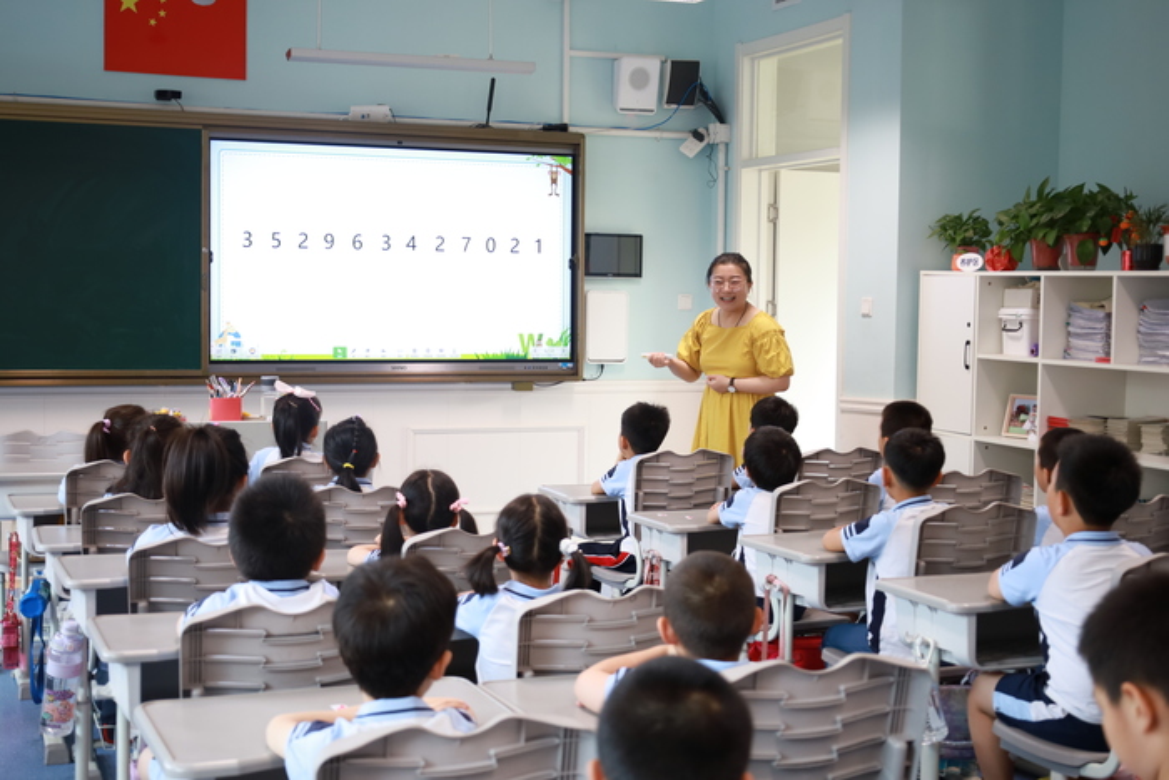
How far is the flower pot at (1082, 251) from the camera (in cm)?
584.0
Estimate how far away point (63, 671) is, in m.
3.21
